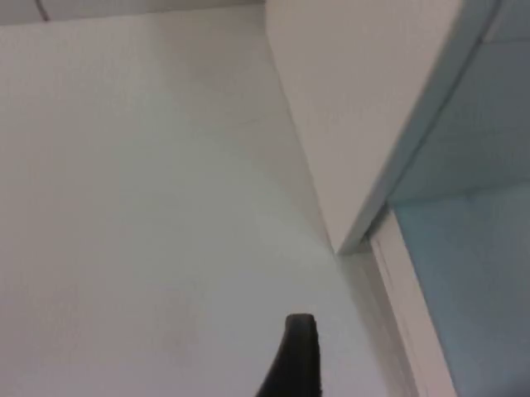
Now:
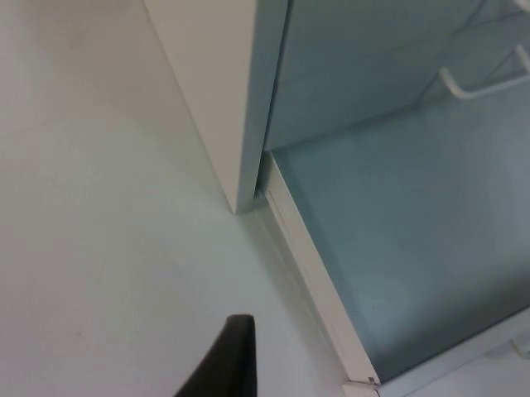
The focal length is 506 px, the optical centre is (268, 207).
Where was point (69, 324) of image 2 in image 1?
[168, 337]
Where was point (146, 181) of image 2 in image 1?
[254, 210]
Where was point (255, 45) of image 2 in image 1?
[420, 106]
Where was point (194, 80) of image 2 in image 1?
[319, 122]
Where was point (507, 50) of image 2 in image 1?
out of view
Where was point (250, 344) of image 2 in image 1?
on the gripper
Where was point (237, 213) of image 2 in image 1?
[339, 254]
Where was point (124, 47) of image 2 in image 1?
[249, 81]
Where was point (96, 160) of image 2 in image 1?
[211, 183]
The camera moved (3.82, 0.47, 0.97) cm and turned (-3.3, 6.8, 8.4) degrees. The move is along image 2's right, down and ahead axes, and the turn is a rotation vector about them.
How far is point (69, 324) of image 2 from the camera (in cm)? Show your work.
In image 1: (168, 337)
Lens distortion: small
Corrected for the turn = (168, 337) rotated by (3.3, -6.8, -8.4) degrees = (124, 327)
Shift in x = 124 - 69 = 55 px
Pixels from centre = 124 - 268 = -144 px
Depth = (focal length × move right - pixels from centre × move ahead) / shift = (506 × 3.82 - (-144) × 0.97) / 55 = (1932.92 - (-139.68)) / 55 = 2072.6 / 55 = 37.7 cm
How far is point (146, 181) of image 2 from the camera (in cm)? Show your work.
In image 1: (254, 210)
Lens distortion: small
Corrected for the turn = (254, 210) rotated by (3.3, -6.8, -8.4) degrees = (192, 187)
Shift in x = 192 - 146 = 46 px
Pixels from centre = 192 - 268 = -76 px
Depth = (focal length × move right - pixels from centre × move ahead) / shift = (506 × 3.82 - (-76) × 0.97) / 46 = (1932.92 - (-73.72)) / 46 = 2006.64 / 46 = 43.6 cm
